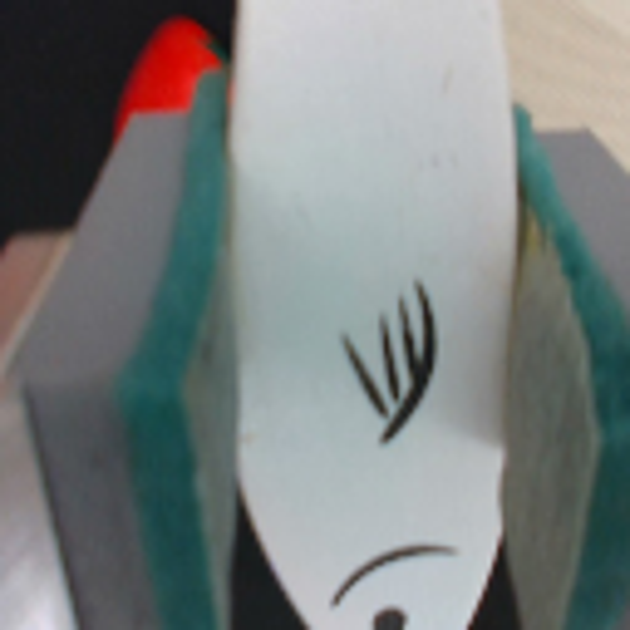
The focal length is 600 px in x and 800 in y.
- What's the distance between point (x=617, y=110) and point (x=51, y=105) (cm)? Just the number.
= 24.9
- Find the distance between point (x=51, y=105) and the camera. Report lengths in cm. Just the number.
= 26.5
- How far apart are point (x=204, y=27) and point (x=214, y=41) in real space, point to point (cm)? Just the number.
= 0.6
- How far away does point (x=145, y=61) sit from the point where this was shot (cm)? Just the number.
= 24.9
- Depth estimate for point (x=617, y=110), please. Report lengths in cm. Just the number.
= 26.7
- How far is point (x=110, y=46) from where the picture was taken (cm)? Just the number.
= 25.9
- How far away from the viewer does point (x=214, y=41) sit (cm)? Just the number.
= 25.1
